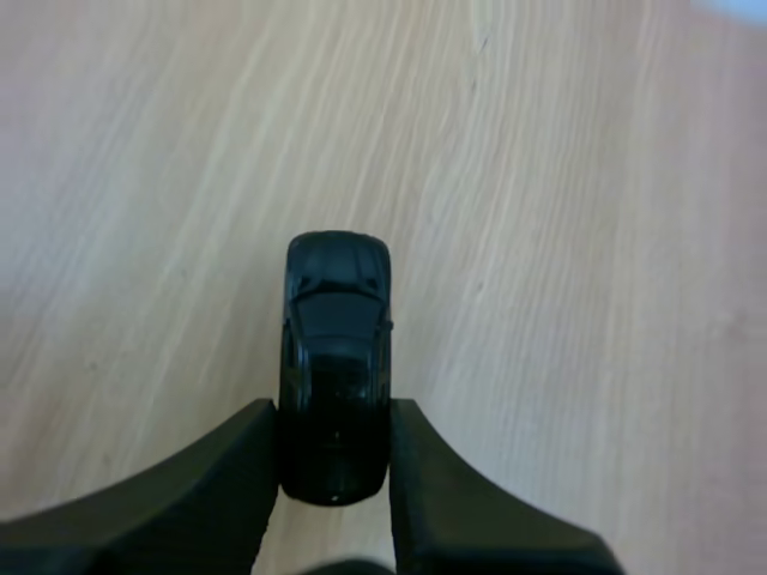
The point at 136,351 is 0.0 inches above the table.
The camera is 6.2 inches above the table.
